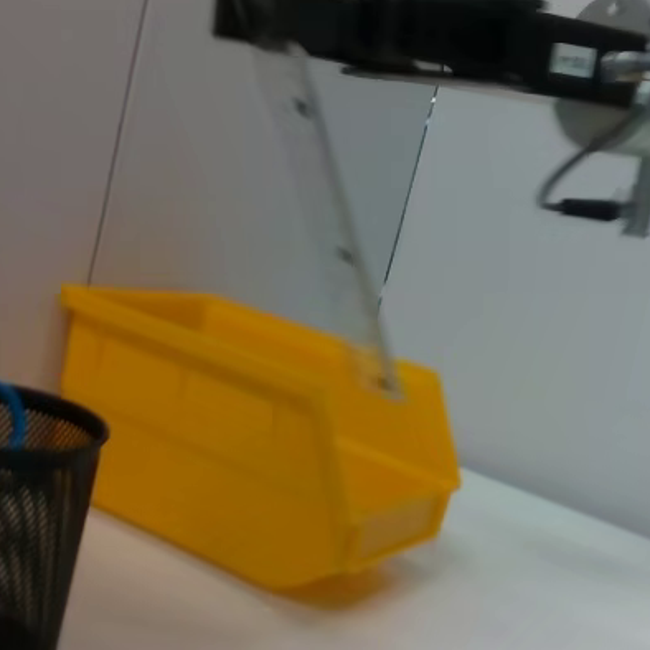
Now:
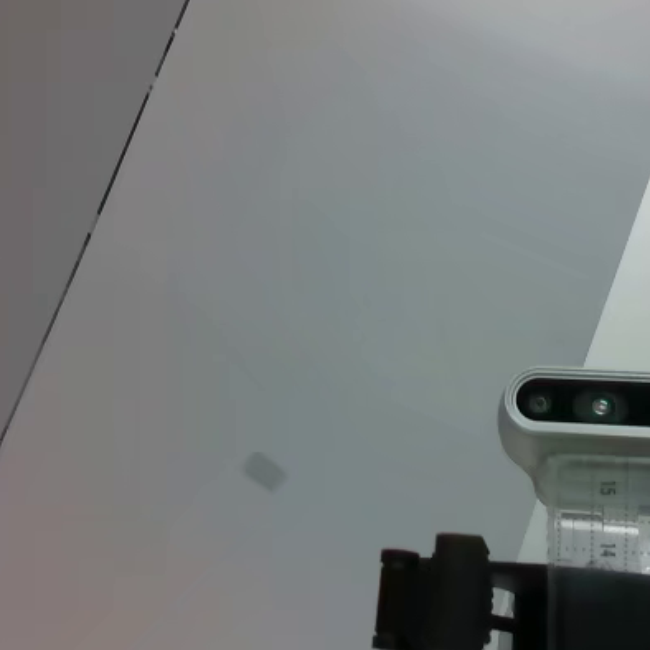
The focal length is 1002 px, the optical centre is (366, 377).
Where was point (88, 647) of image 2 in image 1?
[492, 365]
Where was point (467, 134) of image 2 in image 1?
out of view
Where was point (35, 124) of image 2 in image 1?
out of view
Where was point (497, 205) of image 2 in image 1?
out of view
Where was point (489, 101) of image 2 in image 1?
out of view
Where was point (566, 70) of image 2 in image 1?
out of view
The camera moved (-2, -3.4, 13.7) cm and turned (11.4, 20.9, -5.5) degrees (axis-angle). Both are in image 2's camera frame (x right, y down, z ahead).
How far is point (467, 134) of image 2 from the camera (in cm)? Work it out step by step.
Same point in image 1: out of view, so can't triangulate
Depth: about 79.0 cm
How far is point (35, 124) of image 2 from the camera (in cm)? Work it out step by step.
Same point in image 1: out of view, so can't triangulate
Depth: about 67.4 cm
